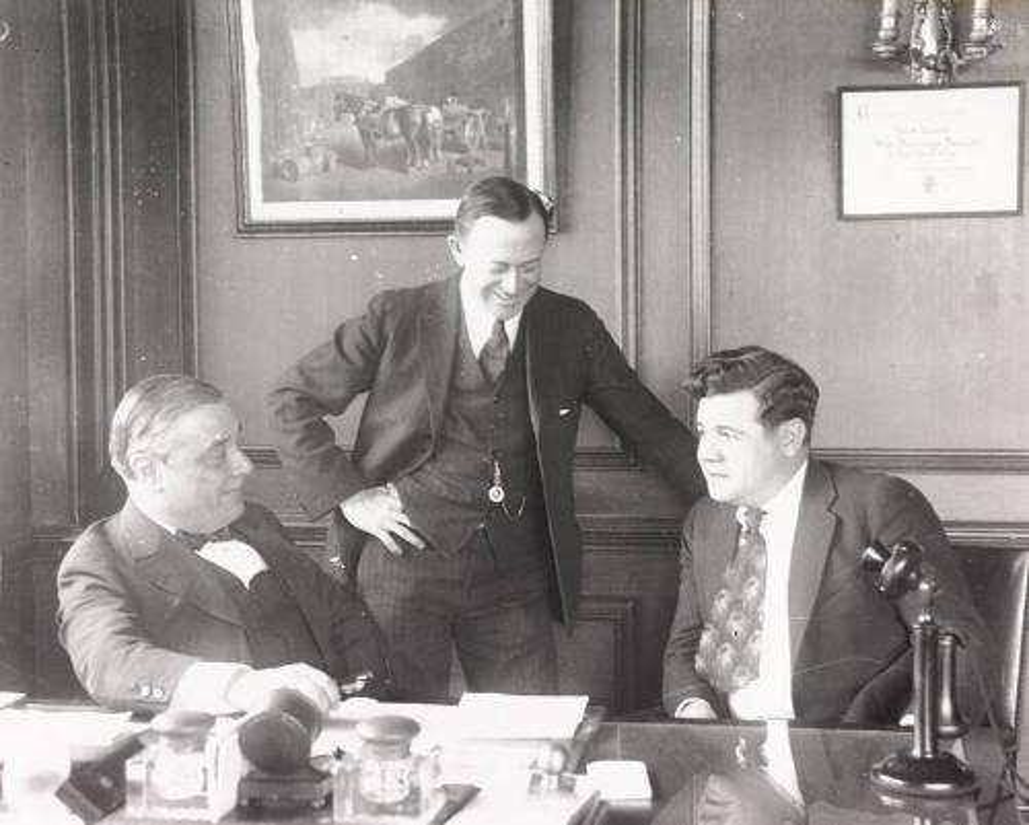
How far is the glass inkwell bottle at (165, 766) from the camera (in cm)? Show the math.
Opposite edges: (170, 711), (169, 817)
Actual size ≈ 13.2 cm
Apparent size = sqrt((170 - 169)^2 + (817 - 711)^2) = 106 px
Focal length ≈ 1550 px
Depth = focal length * actual size / apparent size = 1550 * 13.2 / 106 = 193.0 cm
